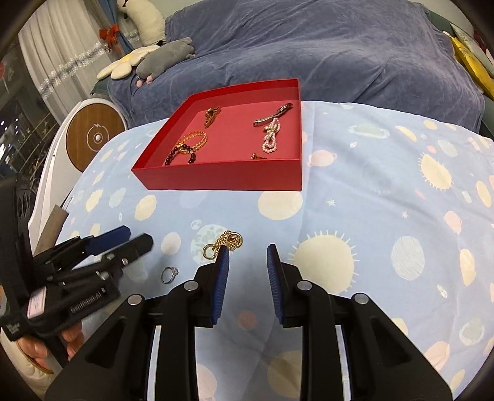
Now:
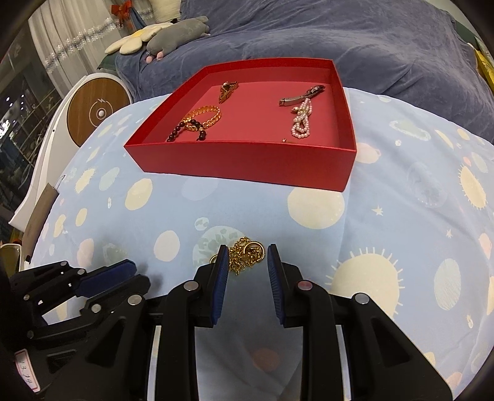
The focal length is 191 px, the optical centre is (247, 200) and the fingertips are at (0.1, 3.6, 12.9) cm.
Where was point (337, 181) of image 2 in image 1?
[295, 184]
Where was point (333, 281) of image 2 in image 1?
[294, 257]
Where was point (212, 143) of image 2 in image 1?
[201, 164]
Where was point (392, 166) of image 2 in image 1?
[347, 165]
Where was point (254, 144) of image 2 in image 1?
[233, 162]
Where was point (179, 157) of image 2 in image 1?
[175, 176]
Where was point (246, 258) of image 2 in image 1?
[229, 245]
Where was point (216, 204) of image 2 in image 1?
[206, 209]
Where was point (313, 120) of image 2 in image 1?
[280, 136]
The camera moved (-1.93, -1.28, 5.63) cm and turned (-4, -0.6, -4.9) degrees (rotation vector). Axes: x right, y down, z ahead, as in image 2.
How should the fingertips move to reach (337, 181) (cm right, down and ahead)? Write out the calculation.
Same point in image 1: (295, 184)
Lens distortion: too large to triangulate
Estimated depth ~ 14.5 cm
Right of the camera ~ 7.5 cm
Down from the camera ~ -1.5 cm
Offset = (right, down, depth) - fingertips = (7.5, -1.5, 14.5) - (0.1, 3.6, 12.9) = (7.4, -5.1, 1.6) cm
Is that point where the fingertips would close? no
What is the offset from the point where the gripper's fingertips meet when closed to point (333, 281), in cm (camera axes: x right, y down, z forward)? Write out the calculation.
Same point in image 1: (294, 257)
Lens distortion: too large to triangulate
Estimated depth ~ 11.9 cm
Right of the camera ~ 6.3 cm
Down from the camera ~ 5.9 cm
Offset = (right, down, depth) - fingertips = (6.3, 5.9, 11.9) - (0.1, 3.6, 12.9) = (6.2, 2.3, -1.0) cm
Is that point where the fingertips would close? no
